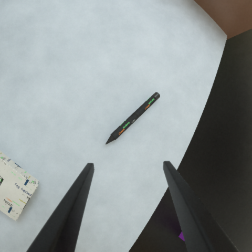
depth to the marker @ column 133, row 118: 0.284 meters.
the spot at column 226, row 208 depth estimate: 1.473 meters.
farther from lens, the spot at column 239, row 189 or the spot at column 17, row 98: The spot at column 239, row 189.
